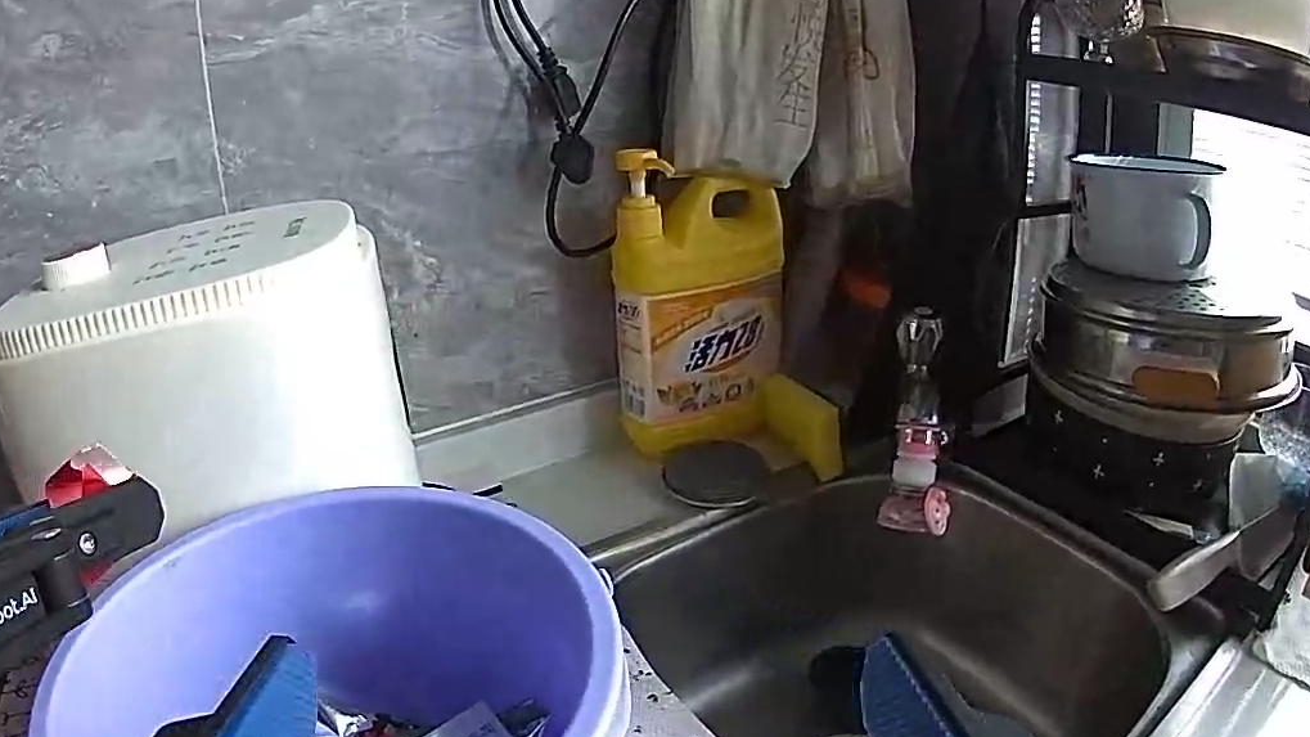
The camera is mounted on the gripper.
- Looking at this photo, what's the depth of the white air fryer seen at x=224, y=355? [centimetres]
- 28.7 centimetres
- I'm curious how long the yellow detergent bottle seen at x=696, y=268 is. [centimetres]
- 20.7 centimetres
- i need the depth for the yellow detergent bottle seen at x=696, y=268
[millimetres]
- 572 millimetres
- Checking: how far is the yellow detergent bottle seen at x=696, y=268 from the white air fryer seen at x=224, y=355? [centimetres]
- 37.3 centimetres
